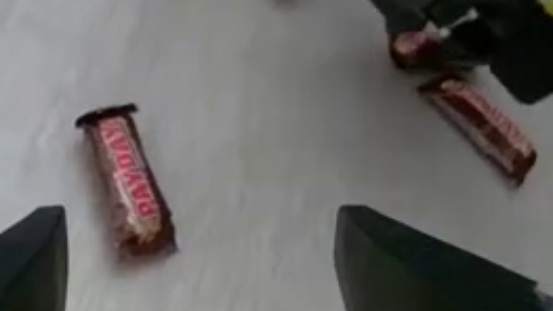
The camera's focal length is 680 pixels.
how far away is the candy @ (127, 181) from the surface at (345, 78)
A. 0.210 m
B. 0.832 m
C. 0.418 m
A.
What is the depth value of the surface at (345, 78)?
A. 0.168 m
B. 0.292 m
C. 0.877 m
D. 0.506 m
D.
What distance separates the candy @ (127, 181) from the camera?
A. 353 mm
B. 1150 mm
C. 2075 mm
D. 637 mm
A.
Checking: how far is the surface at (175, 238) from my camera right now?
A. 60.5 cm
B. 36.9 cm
B.
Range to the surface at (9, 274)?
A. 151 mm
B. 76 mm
B.
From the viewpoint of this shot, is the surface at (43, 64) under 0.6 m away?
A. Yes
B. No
A.
